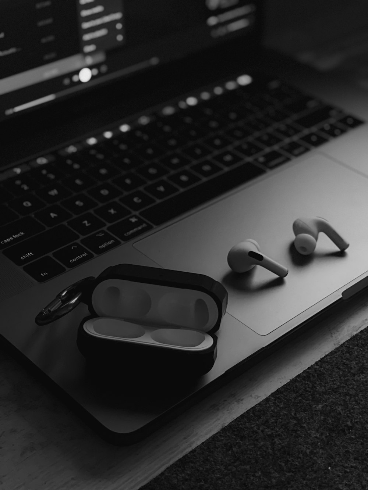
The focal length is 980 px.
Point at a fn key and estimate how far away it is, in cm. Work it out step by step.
Position in the image: (44, 269)
Edge pixels: (24, 270), (64, 267)
Size in the image = √((64 - 24)² + (270 - 267)²) = 40 px
Real size ≈ 2.0 cm
Depth = focal length · real size / size in the image = 980 · 2.0 / 40 = 49.0 cm
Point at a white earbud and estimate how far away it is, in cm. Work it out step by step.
Position in the image: (252, 258)
Edge pixels: (229, 251), (287, 270)
Size in the image = √((287 - 229)² + (270 - 251)²) = 61 px
Real size ≈ 2.9 cm
Depth = focal length · real size / size in the image = 980 · 2.9 / 61 = 46.6 cm
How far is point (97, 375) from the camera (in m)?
0.425
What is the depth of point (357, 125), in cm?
62.1
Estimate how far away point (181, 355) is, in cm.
40.8
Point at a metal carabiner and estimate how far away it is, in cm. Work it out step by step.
Position in the image: (63, 302)
Edge pixels: (37, 324), (93, 276)
Size in the image = √((93 - 37)² + (324 - 276)²) = 74 px
Real size ≈ 3.3 cm
Depth = focal length · real size / size in the image = 980 · 3.3 / 74 = 43.7 cm
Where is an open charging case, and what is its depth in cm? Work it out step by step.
Position in the image: (152, 320)
Edge pixels: (81, 321), (221, 318)
Size in the image = √((221 - 81)² + (321 - 318)²) = 140 px
Real size ≈ 6.0 cm
Depth = focal length · real size / size in the image = 980 · 6.0 / 140 = 42.0 cm
